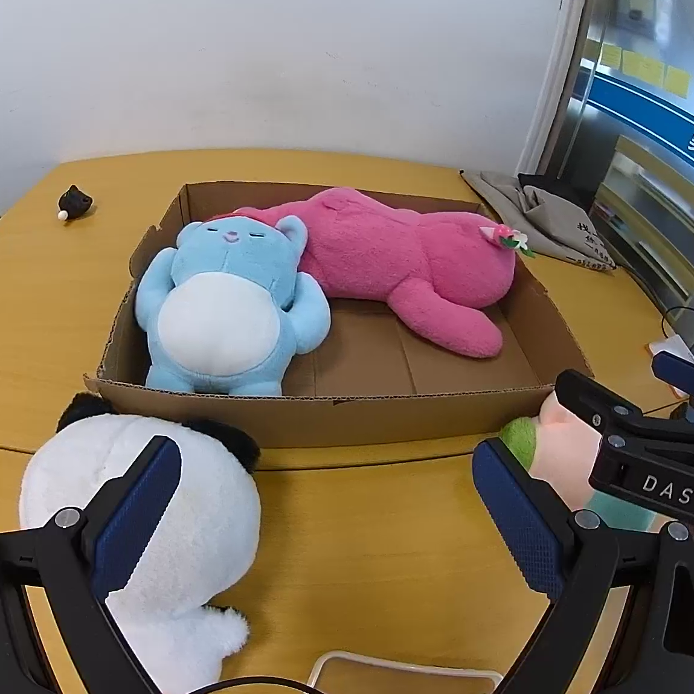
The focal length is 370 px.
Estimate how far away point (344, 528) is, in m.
0.266
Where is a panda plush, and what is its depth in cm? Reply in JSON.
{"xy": [202, 547], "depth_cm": 15.5}
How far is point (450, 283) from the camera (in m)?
0.398
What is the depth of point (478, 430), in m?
0.331
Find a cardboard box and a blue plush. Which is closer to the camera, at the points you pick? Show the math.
Cardboard box: pixel (373, 384), depth: about 36.4 cm
Blue plush: pixel (226, 307), depth: about 27.9 cm
Comparison: 27.9 < 36.4
Closer: blue plush
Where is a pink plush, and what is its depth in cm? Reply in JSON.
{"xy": [440, 267], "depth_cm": 39.6}
